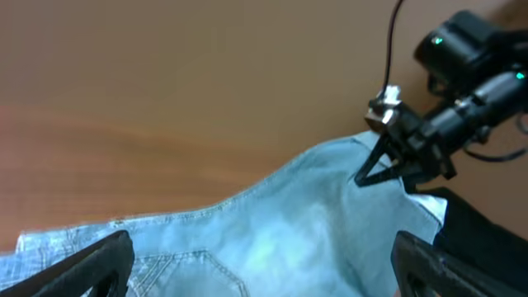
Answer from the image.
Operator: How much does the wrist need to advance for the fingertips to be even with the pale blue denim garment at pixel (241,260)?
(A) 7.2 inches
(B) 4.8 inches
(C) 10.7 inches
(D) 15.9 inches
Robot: A
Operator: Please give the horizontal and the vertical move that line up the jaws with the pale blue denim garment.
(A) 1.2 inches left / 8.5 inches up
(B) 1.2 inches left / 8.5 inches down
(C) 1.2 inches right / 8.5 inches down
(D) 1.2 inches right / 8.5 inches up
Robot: B
